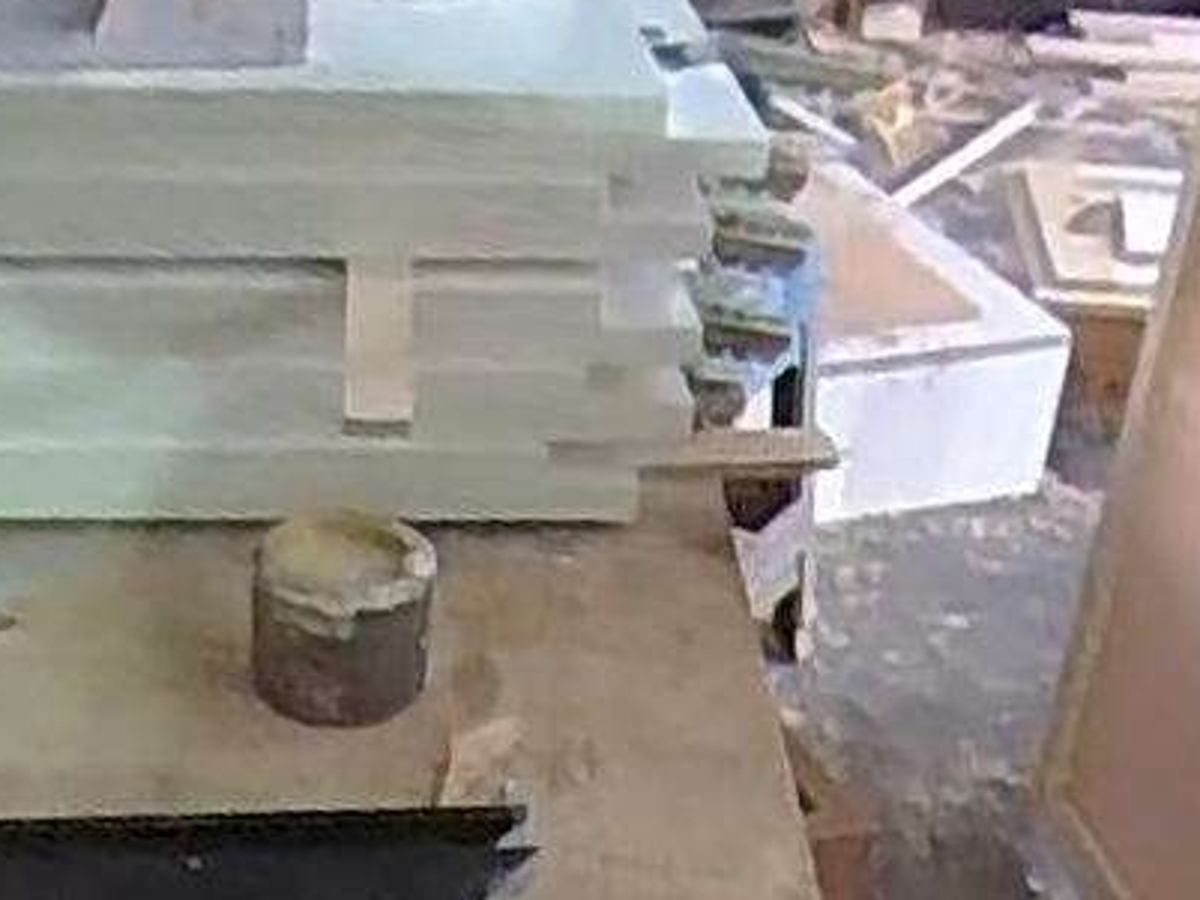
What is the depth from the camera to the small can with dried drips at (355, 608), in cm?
83.7
